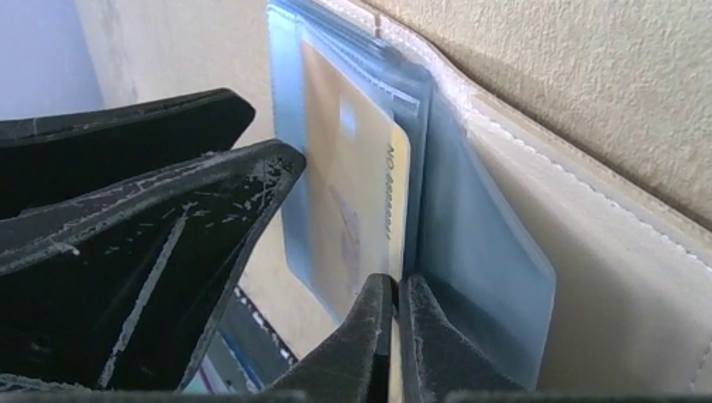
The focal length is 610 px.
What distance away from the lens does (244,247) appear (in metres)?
0.175

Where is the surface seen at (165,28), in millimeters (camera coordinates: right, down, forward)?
(-100, -91, 336)

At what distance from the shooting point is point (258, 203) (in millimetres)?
174

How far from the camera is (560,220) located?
10.4cm

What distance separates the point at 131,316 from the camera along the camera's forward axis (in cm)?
16.1

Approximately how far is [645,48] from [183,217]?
11.7cm

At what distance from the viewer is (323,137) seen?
164 mm

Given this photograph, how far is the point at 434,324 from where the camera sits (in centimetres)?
10.5

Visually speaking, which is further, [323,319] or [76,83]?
[76,83]

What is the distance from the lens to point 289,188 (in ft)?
0.587

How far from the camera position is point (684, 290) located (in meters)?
0.085

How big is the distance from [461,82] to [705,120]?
4.9 cm

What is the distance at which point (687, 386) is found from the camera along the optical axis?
0.089 meters

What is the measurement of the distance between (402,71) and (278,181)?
5.9 centimetres

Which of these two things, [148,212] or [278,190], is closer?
[148,212]

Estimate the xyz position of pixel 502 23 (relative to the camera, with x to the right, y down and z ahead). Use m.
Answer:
(0.027, -0.032, 0.110)

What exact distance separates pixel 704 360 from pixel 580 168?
3.4cm

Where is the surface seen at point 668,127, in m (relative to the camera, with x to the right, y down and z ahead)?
(0.045, -0.011, 0.085)

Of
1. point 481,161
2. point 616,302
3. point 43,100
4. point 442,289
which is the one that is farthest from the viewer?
point 43,100

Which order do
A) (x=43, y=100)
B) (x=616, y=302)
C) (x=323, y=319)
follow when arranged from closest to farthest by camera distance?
1. (x=616, y=302)
2. (x=323, y=319)
3. (x=43, y=100)

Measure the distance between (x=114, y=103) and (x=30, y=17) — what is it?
159mm

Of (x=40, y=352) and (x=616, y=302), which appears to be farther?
(x=40, y=352)
